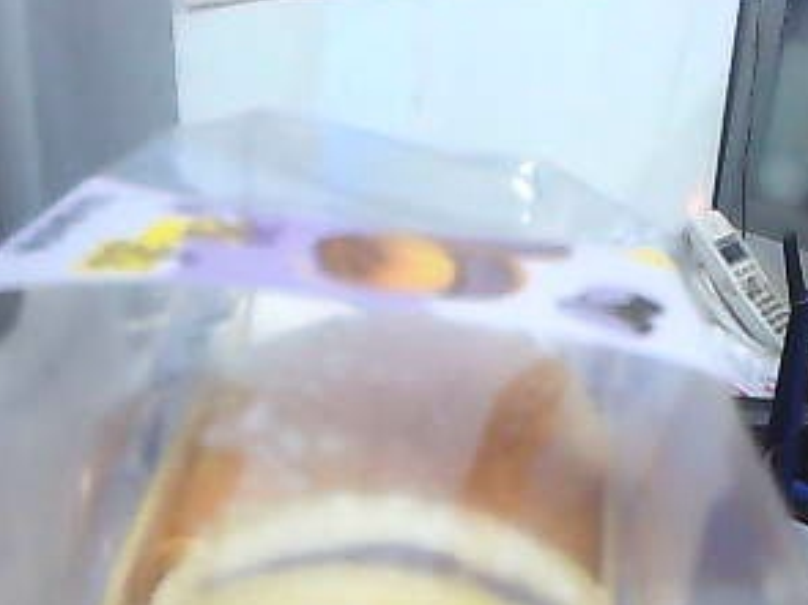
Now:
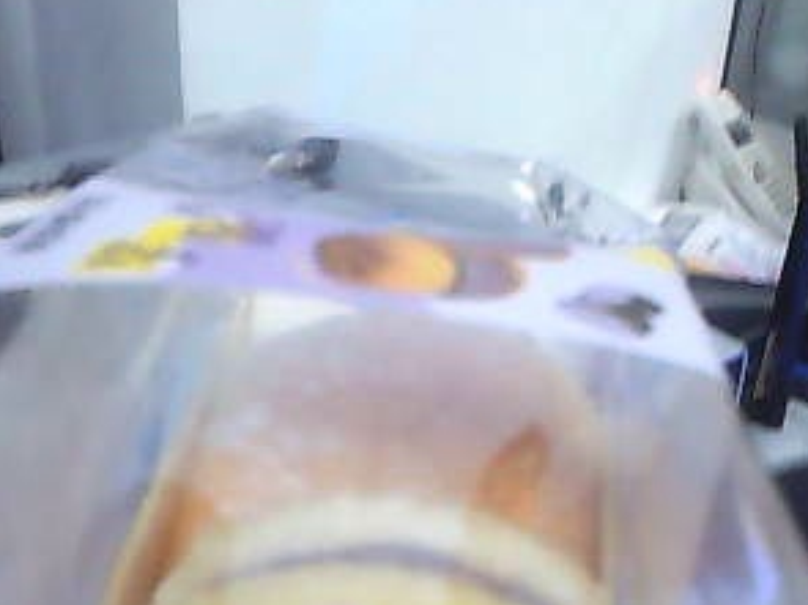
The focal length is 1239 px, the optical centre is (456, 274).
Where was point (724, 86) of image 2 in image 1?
[715, 206]
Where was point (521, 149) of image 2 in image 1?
hidden
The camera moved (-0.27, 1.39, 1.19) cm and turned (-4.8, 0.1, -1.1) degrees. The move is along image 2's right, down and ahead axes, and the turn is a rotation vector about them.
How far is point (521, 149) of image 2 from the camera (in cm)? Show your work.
Match in image 1: hidden, so can't triangulate
Estimated depth ≈ 104.0 cm
